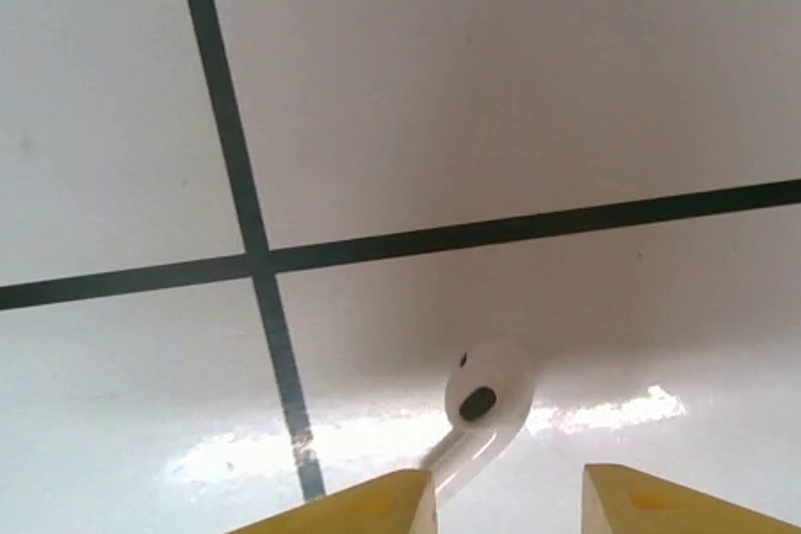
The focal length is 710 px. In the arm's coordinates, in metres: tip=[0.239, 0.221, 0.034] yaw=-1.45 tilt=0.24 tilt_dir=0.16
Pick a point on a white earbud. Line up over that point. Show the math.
White earbud: pixel (486, 403)
Spot straight below the gripper: (509, 412)
Gap right in the image: about -0.004 m
Gap up in the image: about 0.002 m
Image right, in the arm's axes = (cos(yaw), sin(yaw)) = (cos(-1.45), sin(-1.45)) = (0.121, -0.993)
Image up, in the arm's axes = (-sin(yaw), cos(yaw)) = (0.993, 0.121)
Move = gap right * image right + gap up * image up = -0.004 * (0.121, -0.993) + 0.002 * (0.993, 0.121) = (0.002, 0.004) m
Target = tip + move = (0.239, 0.221) + (0.002, 0.004) = (0.241, 0.225) m
Length of the move = sqrt(0.002^2 + 0.004^2) = 0.004 m
Lined up already (within 0.02 m)? 0.004 < 0.02, so yes
